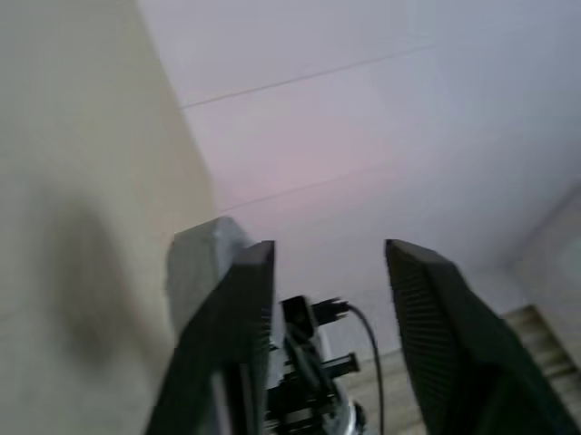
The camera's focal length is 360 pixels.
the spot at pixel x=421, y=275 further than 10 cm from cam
No
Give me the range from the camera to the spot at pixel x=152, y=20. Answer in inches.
Around 21.9 in
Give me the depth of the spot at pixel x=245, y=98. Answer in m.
Around 0.693 m
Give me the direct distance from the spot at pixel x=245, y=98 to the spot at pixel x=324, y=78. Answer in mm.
Around 158 mm
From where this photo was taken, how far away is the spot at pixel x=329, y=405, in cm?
Around 25.6 cm
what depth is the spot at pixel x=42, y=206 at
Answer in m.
Around 0.156 m
